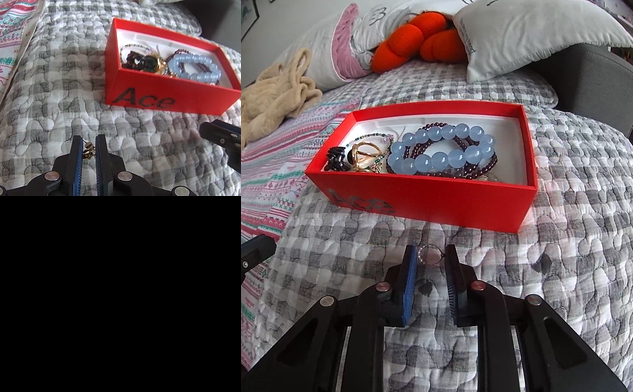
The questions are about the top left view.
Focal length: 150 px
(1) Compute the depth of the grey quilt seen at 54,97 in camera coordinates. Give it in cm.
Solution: 18.8cm
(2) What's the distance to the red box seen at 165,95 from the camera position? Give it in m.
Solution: 0.195m
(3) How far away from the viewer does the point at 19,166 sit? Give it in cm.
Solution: 13.8cm
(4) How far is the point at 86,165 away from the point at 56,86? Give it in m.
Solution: 0.096m
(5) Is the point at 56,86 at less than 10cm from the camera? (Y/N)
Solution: N
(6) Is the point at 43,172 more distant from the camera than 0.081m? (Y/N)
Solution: Y
